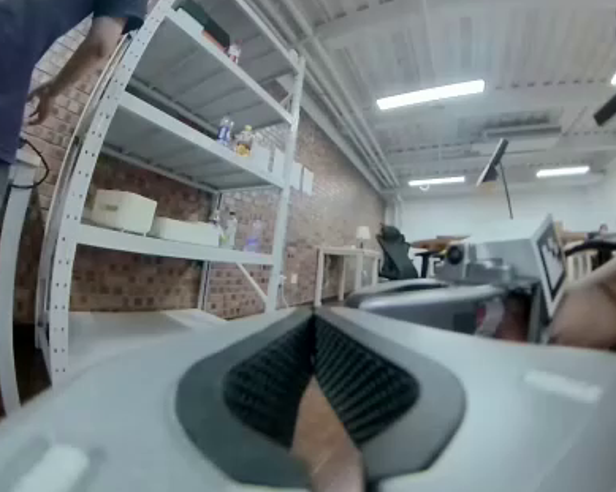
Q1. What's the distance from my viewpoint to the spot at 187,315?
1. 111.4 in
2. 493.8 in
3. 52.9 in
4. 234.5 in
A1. 3

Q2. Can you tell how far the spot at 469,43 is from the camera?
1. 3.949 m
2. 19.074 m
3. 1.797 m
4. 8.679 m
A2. 3

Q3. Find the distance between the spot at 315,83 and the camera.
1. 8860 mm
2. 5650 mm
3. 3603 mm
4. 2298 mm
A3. 4

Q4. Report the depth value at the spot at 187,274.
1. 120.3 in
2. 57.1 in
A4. 2

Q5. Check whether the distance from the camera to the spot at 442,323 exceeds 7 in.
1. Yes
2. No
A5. 2

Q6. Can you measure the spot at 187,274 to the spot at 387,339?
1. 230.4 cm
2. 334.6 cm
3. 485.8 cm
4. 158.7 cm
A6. 4

